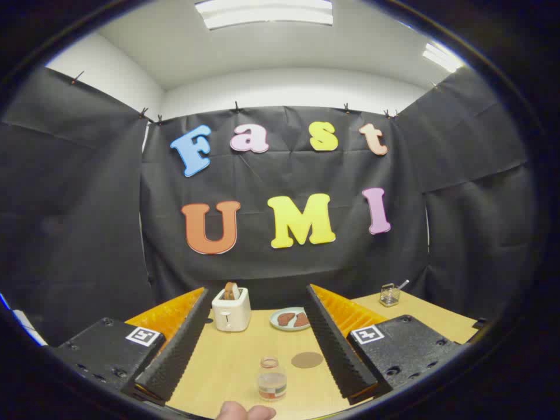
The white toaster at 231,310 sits 59.1cm from the camera.
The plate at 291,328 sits 62.0cm from the camera.
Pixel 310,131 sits 117.9cm from the camera.
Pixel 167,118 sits 116.7cm from the camera.
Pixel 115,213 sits 69.7cm from the camera.
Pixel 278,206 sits 102.0cm from the camera.
